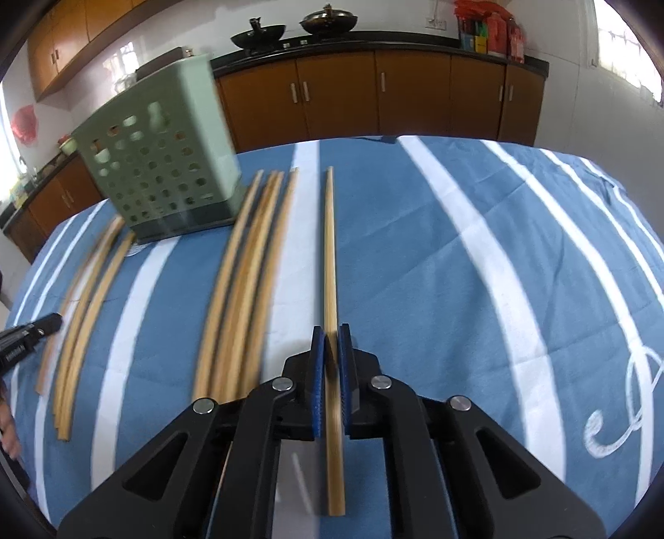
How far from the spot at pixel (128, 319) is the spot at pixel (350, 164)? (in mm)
They're about 258 millimetres apart.
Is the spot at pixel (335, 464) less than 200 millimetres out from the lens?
yes
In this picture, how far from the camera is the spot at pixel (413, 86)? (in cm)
Around 103.5 centimetres.
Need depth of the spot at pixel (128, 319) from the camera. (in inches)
About 6.0 inches.
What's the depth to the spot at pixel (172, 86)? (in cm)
The camera is 11.0 centimetres from the spot at pixel (172, 86).
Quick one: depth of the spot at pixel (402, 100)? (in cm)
110.0 centimetres, roughly.
